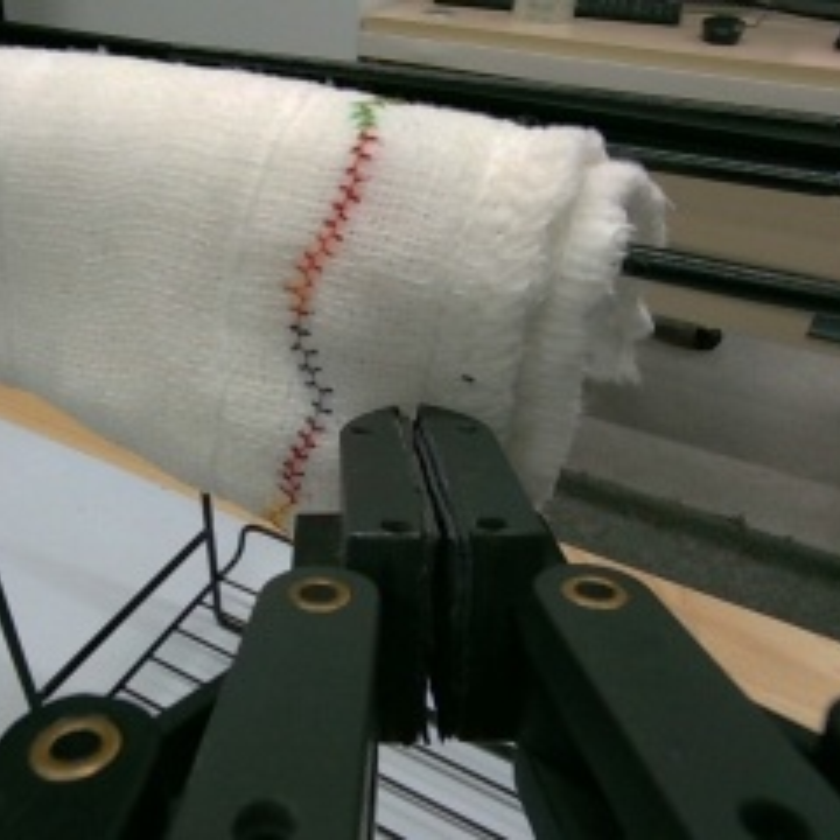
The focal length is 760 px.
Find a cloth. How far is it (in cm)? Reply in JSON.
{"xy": [180, 264], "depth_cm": 13.4}
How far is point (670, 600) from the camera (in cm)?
42.5
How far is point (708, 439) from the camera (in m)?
1.564
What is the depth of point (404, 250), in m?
0.120
